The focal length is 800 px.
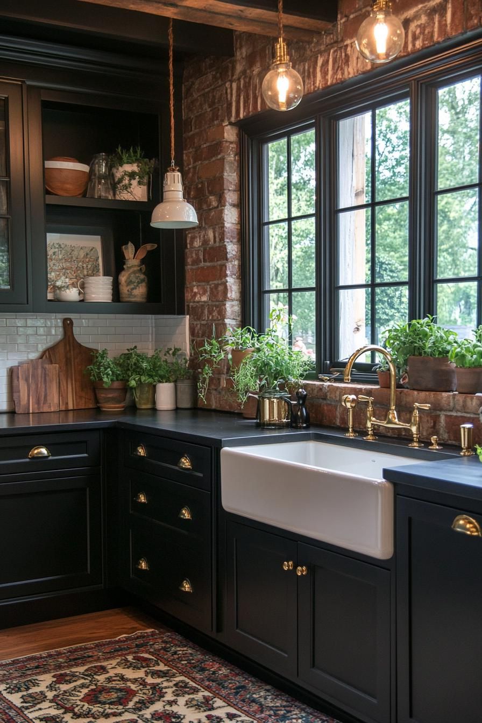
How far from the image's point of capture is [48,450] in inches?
144

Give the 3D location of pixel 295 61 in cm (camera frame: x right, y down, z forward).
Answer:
(25, -136, 363)

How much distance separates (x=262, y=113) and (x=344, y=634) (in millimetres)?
2483

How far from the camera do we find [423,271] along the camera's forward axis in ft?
10.3

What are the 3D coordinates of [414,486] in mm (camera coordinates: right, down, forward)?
(477, 344, 2199)

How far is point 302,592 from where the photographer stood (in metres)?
2.65

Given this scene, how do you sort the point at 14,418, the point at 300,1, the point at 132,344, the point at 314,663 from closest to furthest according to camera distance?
the point at 314,663 < the point at 300,1 < the point at 14,418 < the point at 132,344

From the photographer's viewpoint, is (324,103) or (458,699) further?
(324,103)

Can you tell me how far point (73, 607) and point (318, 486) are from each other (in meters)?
1.78

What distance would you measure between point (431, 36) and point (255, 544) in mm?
1955

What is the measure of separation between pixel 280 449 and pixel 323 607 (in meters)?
0.80

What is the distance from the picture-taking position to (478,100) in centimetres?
289

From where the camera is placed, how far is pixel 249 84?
391 cm

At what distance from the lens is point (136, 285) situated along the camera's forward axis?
442cm

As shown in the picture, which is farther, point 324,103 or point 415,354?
point 324,103

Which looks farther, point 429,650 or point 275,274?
point 275,274

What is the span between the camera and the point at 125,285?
174 inches

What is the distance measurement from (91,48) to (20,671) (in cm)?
294

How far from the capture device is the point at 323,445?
322 cm

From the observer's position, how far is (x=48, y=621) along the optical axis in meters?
3.71

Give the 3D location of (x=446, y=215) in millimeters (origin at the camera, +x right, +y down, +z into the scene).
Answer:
(786, -556, 3053)

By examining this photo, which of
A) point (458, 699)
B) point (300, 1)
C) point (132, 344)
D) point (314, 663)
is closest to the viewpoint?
point (458, 699)

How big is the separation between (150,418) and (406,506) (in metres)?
1.91
